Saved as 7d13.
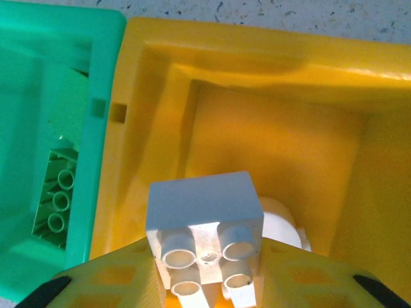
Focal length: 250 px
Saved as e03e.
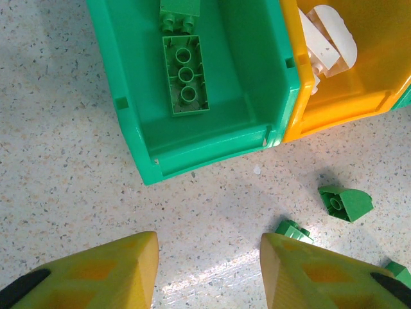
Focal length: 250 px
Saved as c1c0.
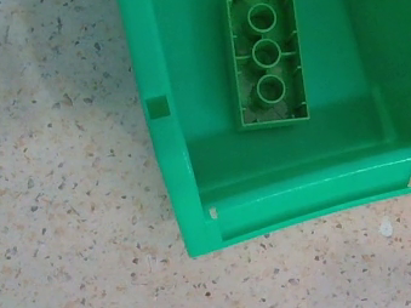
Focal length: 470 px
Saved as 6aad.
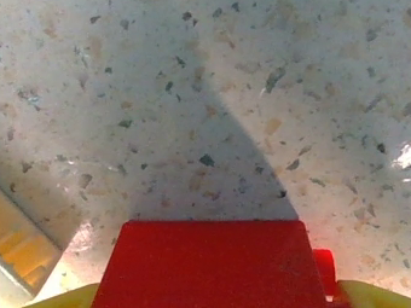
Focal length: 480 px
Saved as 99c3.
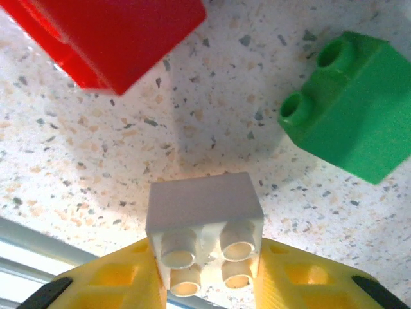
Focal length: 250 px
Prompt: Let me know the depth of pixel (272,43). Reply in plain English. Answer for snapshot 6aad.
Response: The depth is 3.4 inches.

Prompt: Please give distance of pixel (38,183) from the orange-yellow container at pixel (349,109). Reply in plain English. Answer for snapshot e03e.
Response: I get 10.8 inches.

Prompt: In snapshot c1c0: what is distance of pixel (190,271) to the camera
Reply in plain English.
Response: I'd estimate 8.9 inches.

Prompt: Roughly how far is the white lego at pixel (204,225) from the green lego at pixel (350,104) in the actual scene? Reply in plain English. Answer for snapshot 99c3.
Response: It's about 2.0 inches.

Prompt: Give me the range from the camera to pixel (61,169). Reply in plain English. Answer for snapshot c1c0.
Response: The camera is 8.9 inches from pixel (61,169).

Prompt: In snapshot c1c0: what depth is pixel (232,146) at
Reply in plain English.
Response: I'd say 9.0 inches.

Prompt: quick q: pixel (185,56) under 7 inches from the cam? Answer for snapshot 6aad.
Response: yep

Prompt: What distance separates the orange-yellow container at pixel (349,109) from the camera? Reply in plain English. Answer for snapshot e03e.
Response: 8.7 inches, roughly.

